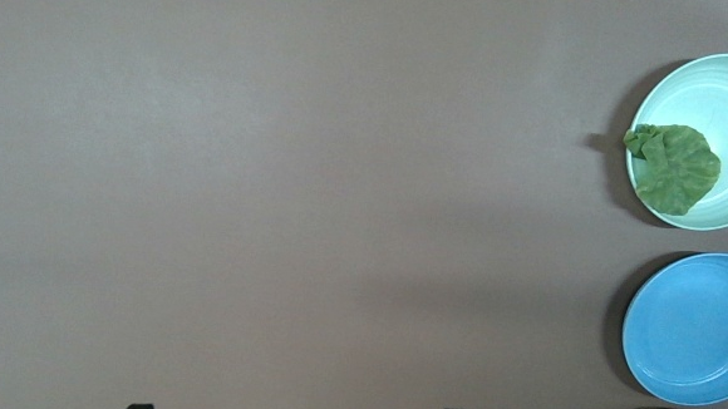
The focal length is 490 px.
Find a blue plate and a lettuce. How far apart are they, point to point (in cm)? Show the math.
Blue plate: at (675, 319), depth ≈ 60.8 cm
Lettuce: at (682, 167), depth ≈ 56.7 cm
Offset in the image plane ≈ 18.6 cm
Depth offset = 60.8 - 56.7 = 4.1 cm
Total distance = √(offset in the image plane² + depth offset²) = √(18.6² + 4.1²) = 19.0 cm
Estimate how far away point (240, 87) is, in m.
0.562
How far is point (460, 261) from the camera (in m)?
0.601
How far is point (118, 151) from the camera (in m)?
0.574
